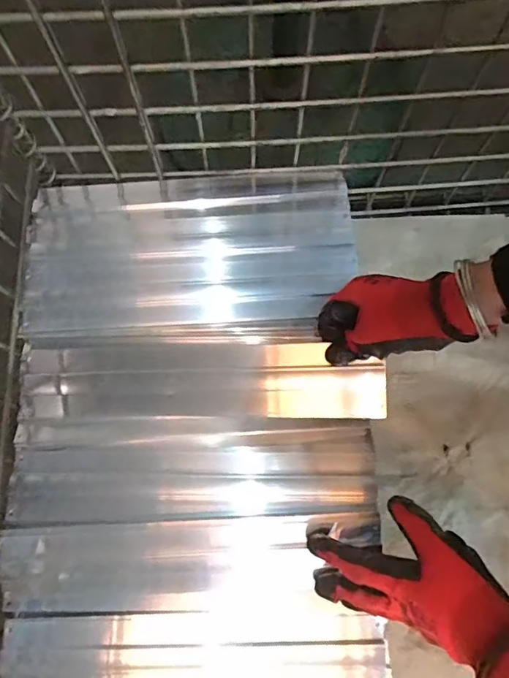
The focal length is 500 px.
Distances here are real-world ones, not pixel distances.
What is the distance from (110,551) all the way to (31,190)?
1.160 feet

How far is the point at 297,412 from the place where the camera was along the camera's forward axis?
1.428 feet

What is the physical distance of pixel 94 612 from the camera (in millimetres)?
430

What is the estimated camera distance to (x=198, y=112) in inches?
17.89

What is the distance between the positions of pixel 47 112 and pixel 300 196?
25.3cm

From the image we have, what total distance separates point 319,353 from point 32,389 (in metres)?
0.265

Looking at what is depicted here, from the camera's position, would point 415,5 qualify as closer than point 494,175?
Yes

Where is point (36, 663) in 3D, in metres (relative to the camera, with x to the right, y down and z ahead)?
(-0.185, 0.276, 0.424)

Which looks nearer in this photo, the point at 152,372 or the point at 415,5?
the point at 415,5

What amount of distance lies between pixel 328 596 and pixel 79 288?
14.11 inches

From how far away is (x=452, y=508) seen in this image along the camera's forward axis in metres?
0.539

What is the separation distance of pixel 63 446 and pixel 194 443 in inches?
4.84

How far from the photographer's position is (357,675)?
0.429 meters

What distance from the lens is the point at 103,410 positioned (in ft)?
1.518

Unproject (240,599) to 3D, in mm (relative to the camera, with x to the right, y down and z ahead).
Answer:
(-12, 225, 432)

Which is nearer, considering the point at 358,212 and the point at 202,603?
the point at 202,603

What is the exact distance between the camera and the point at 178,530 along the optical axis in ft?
1.421

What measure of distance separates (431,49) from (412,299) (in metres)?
0.204

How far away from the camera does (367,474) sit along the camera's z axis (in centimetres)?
44.9

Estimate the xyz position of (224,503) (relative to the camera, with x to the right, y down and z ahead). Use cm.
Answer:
(-2.7, 14.5, 44.0)

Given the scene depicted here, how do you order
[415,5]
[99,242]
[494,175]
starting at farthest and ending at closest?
[494,175]
[99,242]
[415,5]

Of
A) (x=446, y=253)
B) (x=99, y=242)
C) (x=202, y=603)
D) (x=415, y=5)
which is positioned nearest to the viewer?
(x=415, y=5)

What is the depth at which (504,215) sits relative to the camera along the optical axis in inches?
24.47
